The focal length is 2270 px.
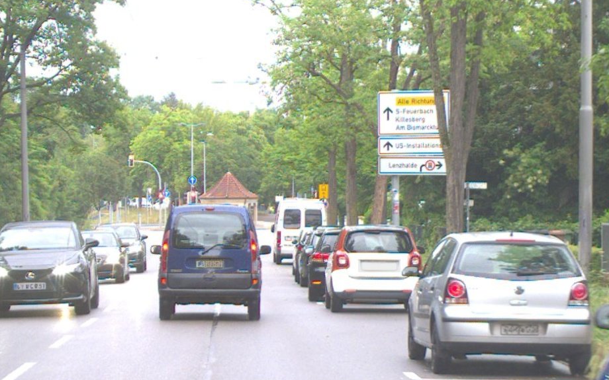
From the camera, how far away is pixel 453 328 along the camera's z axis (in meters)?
23.2

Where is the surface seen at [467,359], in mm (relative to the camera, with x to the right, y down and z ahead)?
(1652, 1709, 22967)

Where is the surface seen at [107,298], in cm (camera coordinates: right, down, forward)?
(-337, 184, 3873)

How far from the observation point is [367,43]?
77.4m

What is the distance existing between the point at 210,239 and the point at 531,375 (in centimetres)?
1265

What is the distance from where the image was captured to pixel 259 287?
114 ft

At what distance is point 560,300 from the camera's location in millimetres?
22783

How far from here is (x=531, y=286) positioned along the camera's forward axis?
22.7 m

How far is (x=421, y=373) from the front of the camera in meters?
23.0

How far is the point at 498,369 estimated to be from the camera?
23601 millimetres

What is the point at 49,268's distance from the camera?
3825 centimetres

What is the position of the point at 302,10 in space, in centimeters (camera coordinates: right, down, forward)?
(-6, -612, 7815)

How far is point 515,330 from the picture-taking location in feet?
74.2
